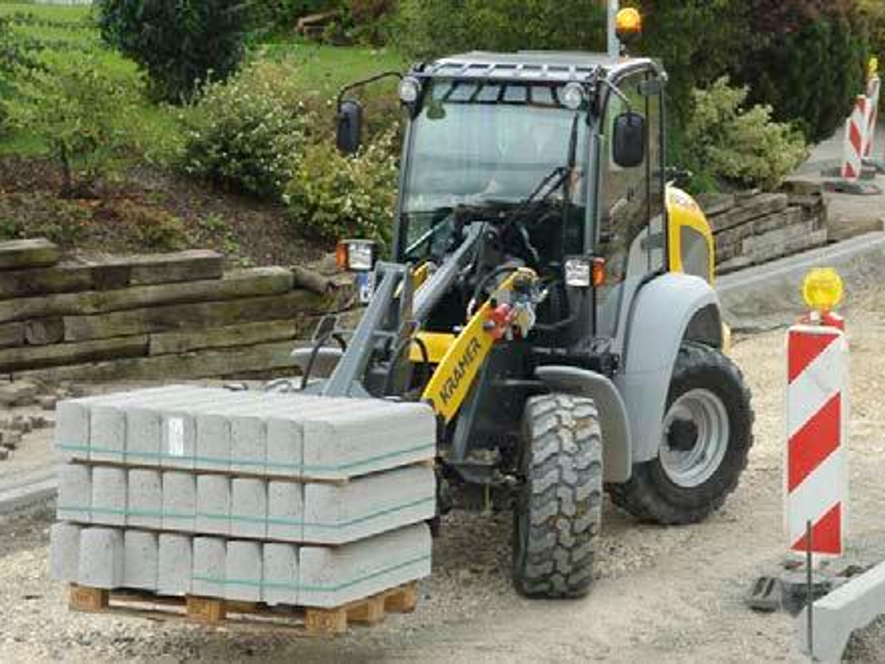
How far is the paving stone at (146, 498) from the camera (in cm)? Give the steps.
Edge pixels: (145, 469), (144, 527)
Actual span ≈ 23.4 cm
Span in the image = sqrt((145 - 144)^2 + (527 - 469)^2) = 58 px
Focal length ≈ 2980 px
Depth = focal length * actual span / span in the image = 2980 * 23.4 / 58 = 1202.3 cm
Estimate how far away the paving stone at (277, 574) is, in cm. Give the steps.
Edge pixels: (280, 543), (280, 604)
Actual span ≈ 24.3 cm
Span in the image = 604 - 543 = 61 px
Depth = focal length * actual span / span in the image = 2980 * 24.3 / 61 = 1187.1 cm
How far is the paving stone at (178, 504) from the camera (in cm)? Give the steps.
Edge pixels: (179, 471), (178, 531)
Actual span ≈ 24.1 cm
Span in the image = sqrt((179 - 178)^2 + (531 - 471)^2) = 60 px
Depth = focal length * actual span / span in the image = 2980 * 24.1 / 60 = 1197.0 cm
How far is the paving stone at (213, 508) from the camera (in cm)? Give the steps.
Edge pixels: (213, 474), (213, 534)
Actual span ≈ 23.9 cm
Span in the image = 534 - 474 = 60 px
Depth = focal length * actual span / span in the image = 2980 * 23.9 / 60 = 1187.0 cm
